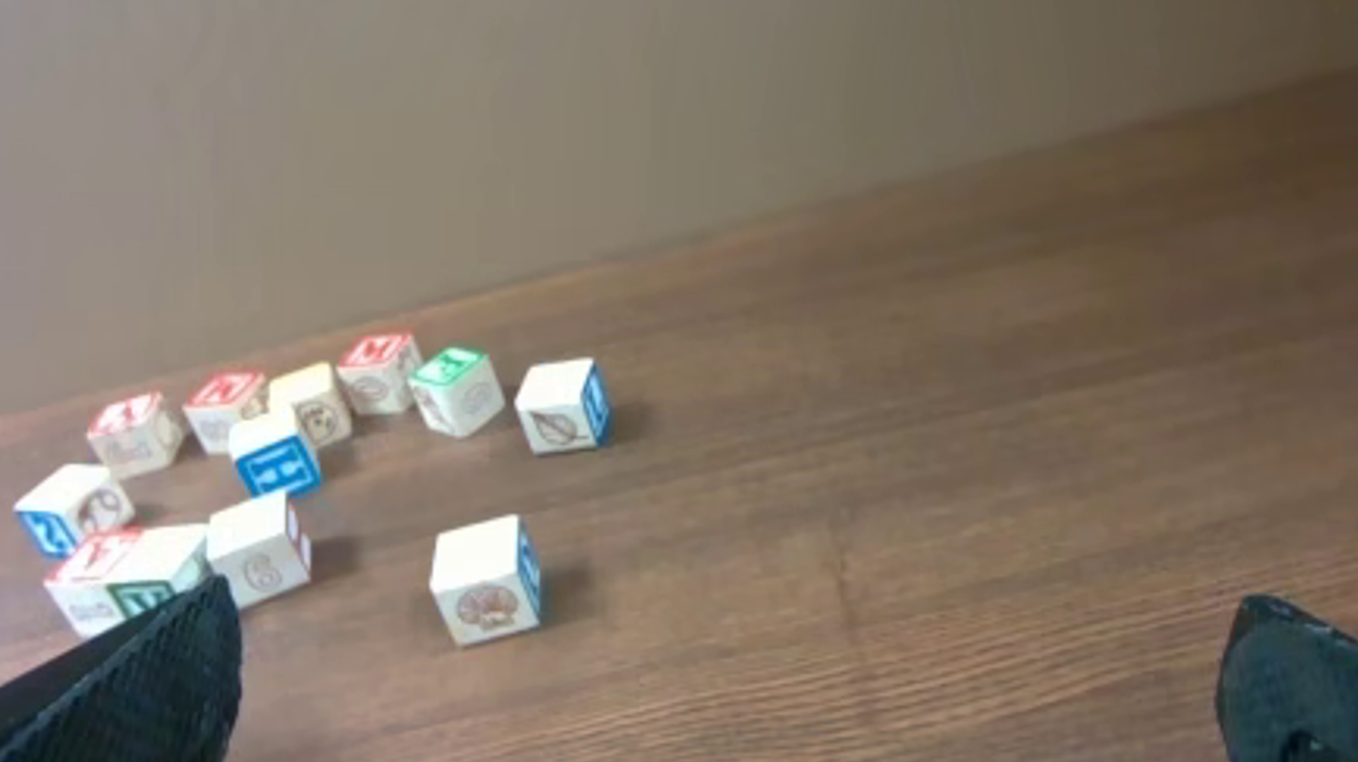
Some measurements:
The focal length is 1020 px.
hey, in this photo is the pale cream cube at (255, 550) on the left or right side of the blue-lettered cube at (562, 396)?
left

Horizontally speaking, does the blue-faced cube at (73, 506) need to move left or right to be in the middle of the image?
right

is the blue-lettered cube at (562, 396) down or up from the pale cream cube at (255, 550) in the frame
up

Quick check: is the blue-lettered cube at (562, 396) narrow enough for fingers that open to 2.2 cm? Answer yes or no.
No.

